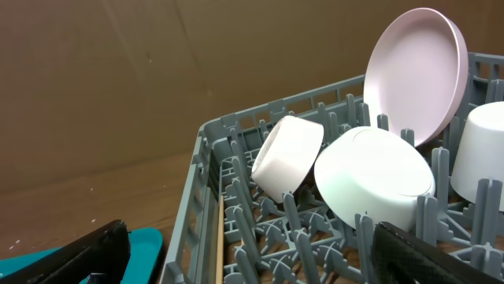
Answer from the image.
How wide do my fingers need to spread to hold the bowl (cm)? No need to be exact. Approximately 10 cm.
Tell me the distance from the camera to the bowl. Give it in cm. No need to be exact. Approximately 23 cm.
